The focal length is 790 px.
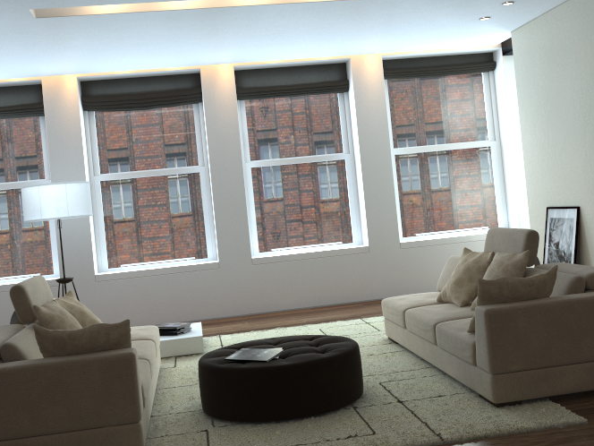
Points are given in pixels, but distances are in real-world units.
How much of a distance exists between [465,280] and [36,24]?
13.5ft

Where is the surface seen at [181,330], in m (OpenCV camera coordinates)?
(-1.07, 0.99, 7.40)

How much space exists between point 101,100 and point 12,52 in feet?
6.32

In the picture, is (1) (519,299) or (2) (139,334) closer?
(1) (519,299)

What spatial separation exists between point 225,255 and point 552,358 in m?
5.49

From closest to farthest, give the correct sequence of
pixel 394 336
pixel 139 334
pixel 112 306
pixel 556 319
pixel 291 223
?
pixel 556 319 < pixel 139 334 < pixel 394 336 < pixel 112 306 < pixel 291 223

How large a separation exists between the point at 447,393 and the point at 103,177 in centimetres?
593

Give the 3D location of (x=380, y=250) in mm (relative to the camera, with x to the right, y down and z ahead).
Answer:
(1032, 335, 9784)

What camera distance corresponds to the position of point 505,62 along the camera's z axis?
997 cm

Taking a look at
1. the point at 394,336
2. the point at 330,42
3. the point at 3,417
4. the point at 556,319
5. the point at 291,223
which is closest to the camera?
the point at 3,417

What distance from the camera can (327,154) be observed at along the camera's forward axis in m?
10.0

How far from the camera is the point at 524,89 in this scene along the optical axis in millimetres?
8760

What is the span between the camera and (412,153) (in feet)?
33.3

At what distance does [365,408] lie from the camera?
4.83m

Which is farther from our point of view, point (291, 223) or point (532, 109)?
point (291, 223)

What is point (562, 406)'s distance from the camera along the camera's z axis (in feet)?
14.9

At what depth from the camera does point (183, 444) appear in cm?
446

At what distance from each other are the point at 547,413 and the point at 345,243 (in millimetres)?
5804

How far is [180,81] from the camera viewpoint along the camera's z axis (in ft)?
31.9

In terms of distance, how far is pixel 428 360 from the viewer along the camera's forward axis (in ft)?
18.9

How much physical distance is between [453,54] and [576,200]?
307 centimetres

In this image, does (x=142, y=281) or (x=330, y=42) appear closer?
(x=330, y=42)

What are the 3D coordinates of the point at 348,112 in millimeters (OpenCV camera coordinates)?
(655, -1407, 10045)
